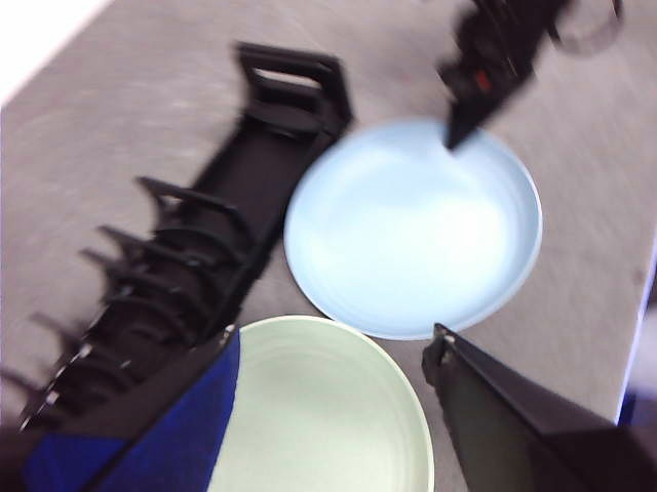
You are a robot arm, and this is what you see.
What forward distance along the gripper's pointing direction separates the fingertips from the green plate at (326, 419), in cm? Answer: Roughly 15.8 centimeters.
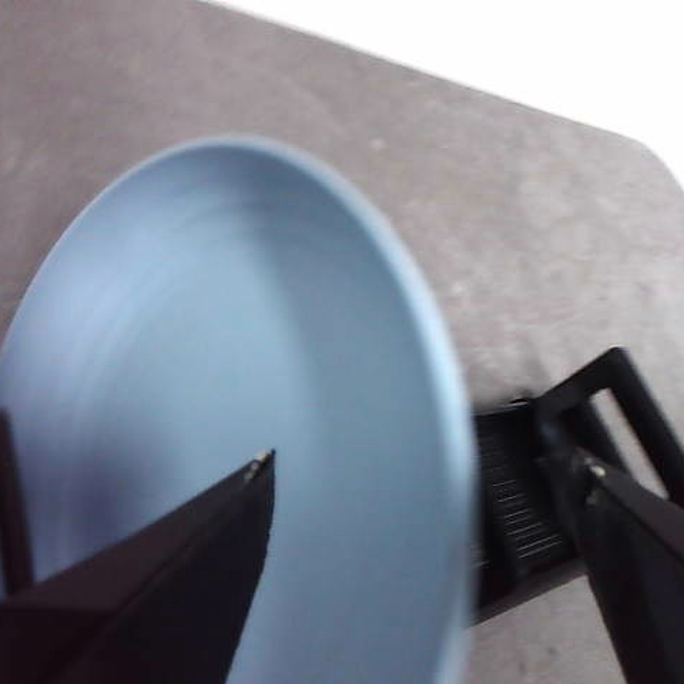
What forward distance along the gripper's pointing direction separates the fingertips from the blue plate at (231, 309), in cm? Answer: Roughly 8.3 centimeters.
